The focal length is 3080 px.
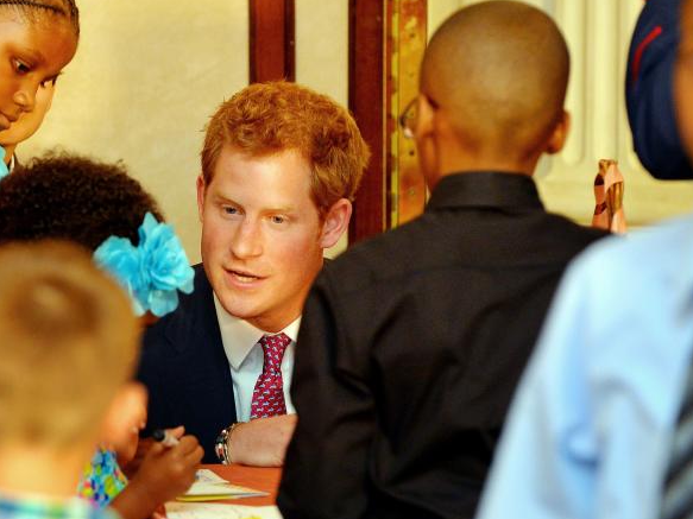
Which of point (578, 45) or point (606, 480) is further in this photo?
point (578, 45)

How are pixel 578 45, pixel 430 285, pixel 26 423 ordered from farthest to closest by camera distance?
pixel 578 45, pixel 430 285, pixel 26 423

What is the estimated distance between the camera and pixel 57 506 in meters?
2.70

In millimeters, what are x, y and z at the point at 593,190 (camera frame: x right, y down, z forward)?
(604, -169, 7553)

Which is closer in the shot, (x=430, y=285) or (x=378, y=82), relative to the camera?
(x=430, y=285)

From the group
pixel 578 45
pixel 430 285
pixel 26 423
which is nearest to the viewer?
pixel 26 423

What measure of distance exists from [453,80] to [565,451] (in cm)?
113

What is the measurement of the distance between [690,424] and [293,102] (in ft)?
11.2

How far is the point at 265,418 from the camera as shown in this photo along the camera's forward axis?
227 inches

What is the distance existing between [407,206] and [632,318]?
6033 mm

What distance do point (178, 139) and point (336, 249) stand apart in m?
0.67

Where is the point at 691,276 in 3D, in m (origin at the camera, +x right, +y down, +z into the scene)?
(0.32, 0.02, 2.85)

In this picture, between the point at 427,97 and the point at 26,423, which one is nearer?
the point at 26,423

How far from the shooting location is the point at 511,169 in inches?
160

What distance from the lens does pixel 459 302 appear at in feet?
13.0

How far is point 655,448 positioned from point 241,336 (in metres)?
3.28

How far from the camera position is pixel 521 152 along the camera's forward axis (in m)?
4.05

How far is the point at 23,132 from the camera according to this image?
7.42m

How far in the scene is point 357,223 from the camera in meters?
8.89

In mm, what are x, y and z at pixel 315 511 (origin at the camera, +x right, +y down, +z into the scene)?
(-41, 331, 4051)

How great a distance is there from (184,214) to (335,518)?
4.72 meters

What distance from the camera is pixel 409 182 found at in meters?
8.95

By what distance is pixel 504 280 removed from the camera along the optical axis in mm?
3971
